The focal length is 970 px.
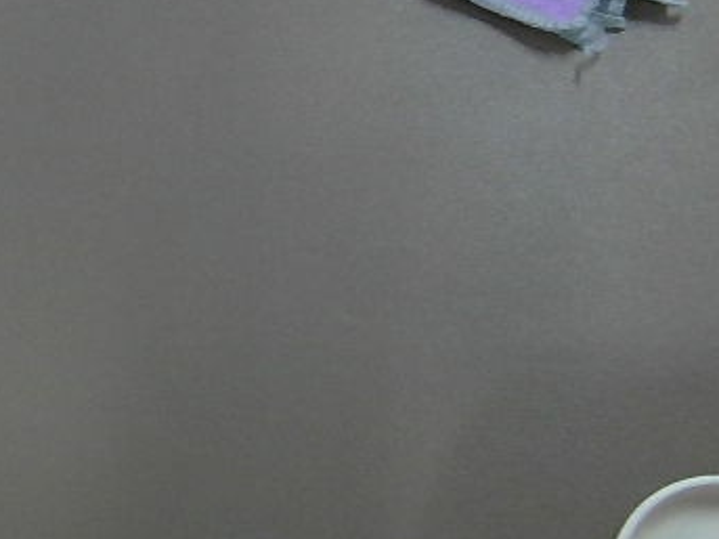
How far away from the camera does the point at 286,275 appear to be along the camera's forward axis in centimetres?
34.1

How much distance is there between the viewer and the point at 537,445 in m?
0.33

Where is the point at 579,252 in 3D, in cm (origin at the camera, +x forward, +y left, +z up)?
(33.9, -7.5, 0.6)

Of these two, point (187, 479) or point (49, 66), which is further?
point (49, 66)

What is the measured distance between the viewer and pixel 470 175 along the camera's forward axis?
34.7 centimetres

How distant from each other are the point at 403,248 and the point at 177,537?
0.411ft

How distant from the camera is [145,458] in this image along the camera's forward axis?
329 millimetres

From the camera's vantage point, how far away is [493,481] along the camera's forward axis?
1.063 feet

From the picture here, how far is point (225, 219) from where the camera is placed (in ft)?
1.14

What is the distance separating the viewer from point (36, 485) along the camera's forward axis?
1.076ft

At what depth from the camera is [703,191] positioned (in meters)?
0.34

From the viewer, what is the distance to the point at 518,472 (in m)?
0.32

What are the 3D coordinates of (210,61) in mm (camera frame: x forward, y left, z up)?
(359, 56, 78)

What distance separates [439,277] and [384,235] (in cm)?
2.4

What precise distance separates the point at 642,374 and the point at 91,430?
0.616 feet

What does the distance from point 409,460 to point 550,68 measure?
14.8 cm

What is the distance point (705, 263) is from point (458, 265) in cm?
8.3

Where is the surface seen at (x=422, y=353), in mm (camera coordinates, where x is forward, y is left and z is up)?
(334, -21, -29)

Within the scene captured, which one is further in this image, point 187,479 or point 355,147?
point 355,147

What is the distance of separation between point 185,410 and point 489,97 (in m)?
0.15

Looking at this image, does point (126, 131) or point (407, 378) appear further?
point (126, 131)
